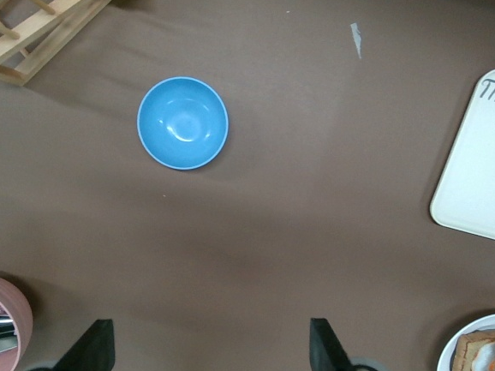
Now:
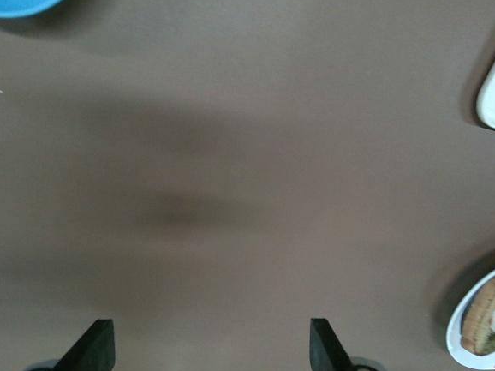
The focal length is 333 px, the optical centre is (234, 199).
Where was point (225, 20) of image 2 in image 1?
[277, 165]
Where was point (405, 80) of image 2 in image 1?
[380, 196]
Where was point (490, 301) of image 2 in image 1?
[465, 351]
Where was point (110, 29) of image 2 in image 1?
[220, 169]
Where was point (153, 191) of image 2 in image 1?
[232, 252]
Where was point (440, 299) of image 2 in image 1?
[431, 350]
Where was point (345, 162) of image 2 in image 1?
[347, 242]
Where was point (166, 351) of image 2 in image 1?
[227, 365]
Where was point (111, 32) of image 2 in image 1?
[221, 170]
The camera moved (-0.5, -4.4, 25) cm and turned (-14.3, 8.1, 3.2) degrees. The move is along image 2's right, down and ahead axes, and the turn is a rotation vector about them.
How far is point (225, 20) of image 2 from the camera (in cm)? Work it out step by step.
Match in image 1: (277, 165)
Lens distortion: small
Without the rotation = (277, 165) rotated by (14.3, -8.1, -3.2) degrees = (226, 76)
Parallax in y = 76 − 20 = 56 px
Pixels from centre = 76 − 199 = -123 px
Depth = (focal length × move down − pixels from centre × move ahead) ÷ parallax = (333 × (-4.4) − (-123) × 25) ÷ 56 = (-1465.2 − (-3075)) ÷ 56 = 1609.8 ÷ 56 = 28.7 cm
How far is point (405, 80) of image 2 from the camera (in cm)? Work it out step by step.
Match in image 1: (380, 196)
Lens distortion: small
Without the rotation = (380, 196) rotated by (14.3, -8.1, -3.2) degrees = (328, 106)
Parallax in x = 328 − 405 = -77 px
Pixels from centre = 328 − 234 = 94 px
Depth = (focal length × move right − pixels from centre × move ahead) ÷ parallax = (333 × (-0.5) − 94 × 25) ÷ (-77) = (-166.5 − 2350) ÷ (-77) = -2516.5 ÷ (-77) = 32.7 cm
